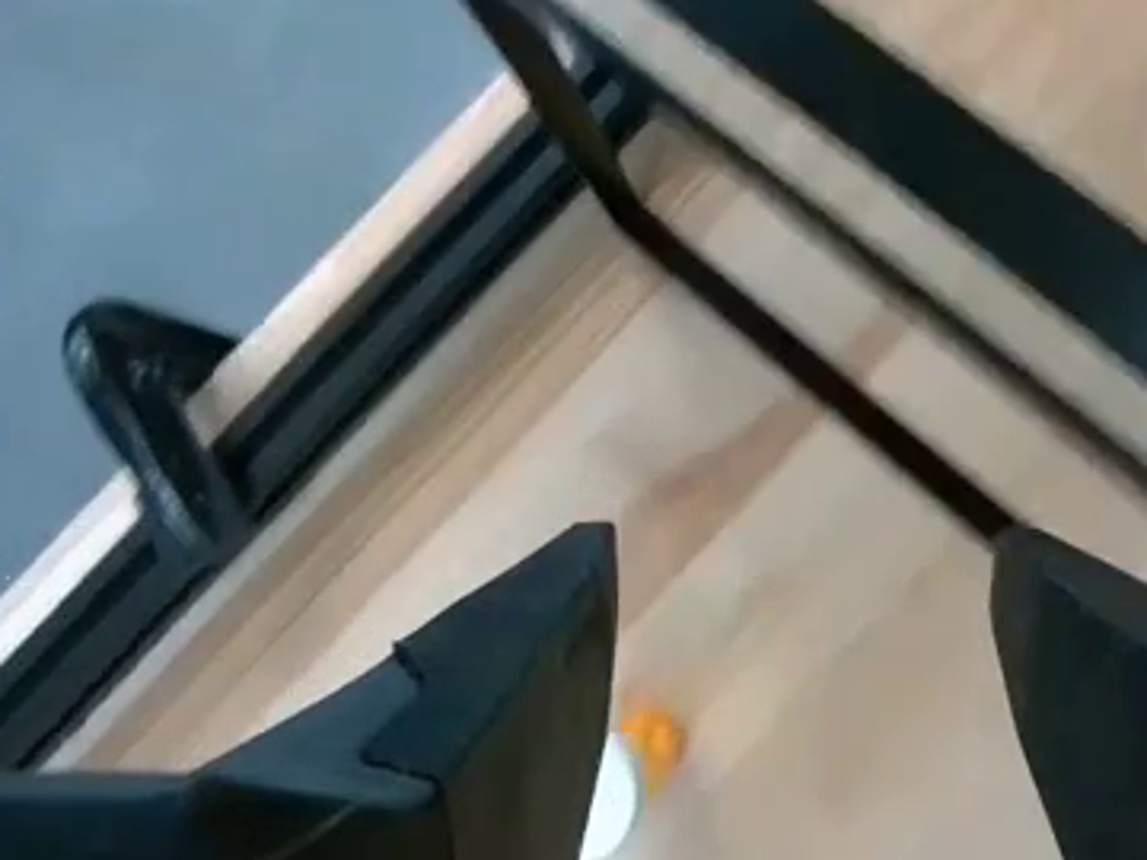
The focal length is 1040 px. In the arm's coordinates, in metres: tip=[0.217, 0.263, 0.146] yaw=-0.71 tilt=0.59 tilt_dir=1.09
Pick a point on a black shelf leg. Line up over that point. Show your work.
Black shelf leg: at (756, 342)
Spot straight below the gripper: (869, 607)
Offset right in the picture: about -0.029 m
Offset up in the picture: about 0.072 m
Picture right, in the arm's axes = (cos(yaw), sin(yaw)) = (cos(-0.71), sin(-0.71)) = (0.758, -0.652)
Picture up, in the arm's axes = (-sin(yaw), cos(yaw)) = (0.652, 0.758)
Move = offset right * picture right + offset up * picture up = -0.029 * (0.758, -0.652) + 0.072 * (0.652, 0.758) = (0.025, 0.073) m
Target = tip + move = (0.217, 0.263) + (0.025, 0.073) = (0.242, 0.336) m
Length of the move = sqrt(0.025^2 + 0.073^2) = 0.077 m
Lined up before the move (within 0.02 m)? 0.077 >= 0.02, so no
